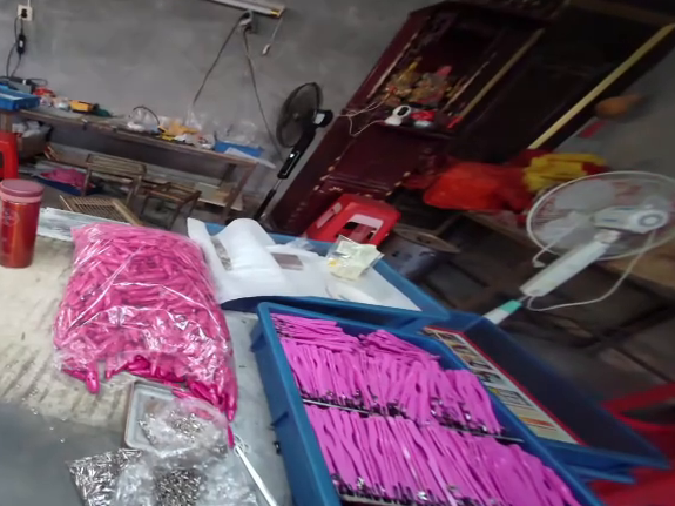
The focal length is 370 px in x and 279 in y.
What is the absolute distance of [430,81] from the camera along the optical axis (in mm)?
2716

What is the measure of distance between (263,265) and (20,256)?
1.404ft

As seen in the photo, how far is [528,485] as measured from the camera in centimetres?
49.4

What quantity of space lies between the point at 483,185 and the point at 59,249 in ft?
7.919

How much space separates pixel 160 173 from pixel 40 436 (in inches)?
118.55

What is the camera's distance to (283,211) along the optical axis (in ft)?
10.089

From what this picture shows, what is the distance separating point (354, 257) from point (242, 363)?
497 millimetres

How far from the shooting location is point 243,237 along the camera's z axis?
0.772 metres

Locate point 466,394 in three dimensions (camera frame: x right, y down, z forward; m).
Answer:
(0.140, 0.232, 0.594)

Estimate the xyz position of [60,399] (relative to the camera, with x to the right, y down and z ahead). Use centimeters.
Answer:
(-26.6, 21.5, 31.2)

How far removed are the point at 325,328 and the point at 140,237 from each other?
33.0 cm

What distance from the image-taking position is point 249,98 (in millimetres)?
2482

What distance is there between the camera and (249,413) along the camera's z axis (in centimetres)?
45.7

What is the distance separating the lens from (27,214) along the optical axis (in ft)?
1.357

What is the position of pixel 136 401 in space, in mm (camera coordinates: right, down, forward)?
(-196, 223, 362)

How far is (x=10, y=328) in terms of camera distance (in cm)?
35.0

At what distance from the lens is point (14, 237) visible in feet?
1.374
